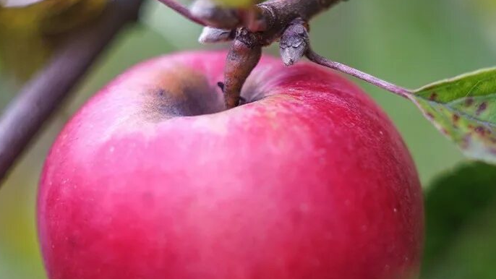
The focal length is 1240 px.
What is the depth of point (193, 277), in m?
0.223
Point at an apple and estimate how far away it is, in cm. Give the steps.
Location: (229, 237)
Edge pixels: (37, 207), (417, 264)
Apparent size = √((417 - 37)² + (264 - 207)²) = 384 px
Real size ≈ 7.1 cm
Depth = focal length × real size / apparent size = 1240 × 7.1 / 384 = 22.9 cm
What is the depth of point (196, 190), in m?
0.223
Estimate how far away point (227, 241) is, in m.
0.221
